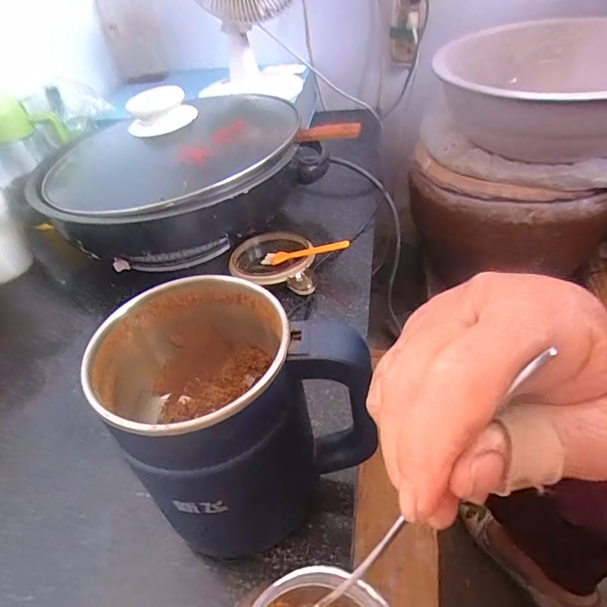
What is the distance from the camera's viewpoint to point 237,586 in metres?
0.27

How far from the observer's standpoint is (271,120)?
20.40 inches

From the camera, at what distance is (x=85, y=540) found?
298 mm

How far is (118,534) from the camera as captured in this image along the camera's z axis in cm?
29.8

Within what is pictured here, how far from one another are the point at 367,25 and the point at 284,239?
1.278ft

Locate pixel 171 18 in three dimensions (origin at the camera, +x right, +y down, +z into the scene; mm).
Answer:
(-231, -498, 743)

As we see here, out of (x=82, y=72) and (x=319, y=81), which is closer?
(x=319, y=81)

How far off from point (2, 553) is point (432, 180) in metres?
0.63

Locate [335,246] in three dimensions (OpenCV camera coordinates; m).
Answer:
(0.034, -0.060, 0.445)

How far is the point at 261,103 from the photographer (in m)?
0.51

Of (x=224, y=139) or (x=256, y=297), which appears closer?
(x=256, y=297)

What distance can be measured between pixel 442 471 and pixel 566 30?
672mm

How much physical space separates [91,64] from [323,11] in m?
0.44

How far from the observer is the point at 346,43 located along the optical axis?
73.2 cm

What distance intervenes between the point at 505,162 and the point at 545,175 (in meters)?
0.05

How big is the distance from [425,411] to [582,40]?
71.0 cm

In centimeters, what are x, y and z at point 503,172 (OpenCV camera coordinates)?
(26.9, -17.5, 57.0)

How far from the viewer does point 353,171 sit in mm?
599

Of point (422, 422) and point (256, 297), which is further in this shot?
point (256, 297)

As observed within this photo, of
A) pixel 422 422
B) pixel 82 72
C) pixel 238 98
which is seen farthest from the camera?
pixel 82 72

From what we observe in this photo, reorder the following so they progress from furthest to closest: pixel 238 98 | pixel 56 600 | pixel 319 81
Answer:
pixel 319 81, pixel 238 98, pixel 56 600

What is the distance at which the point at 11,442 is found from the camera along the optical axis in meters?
0.36

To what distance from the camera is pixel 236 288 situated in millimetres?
245
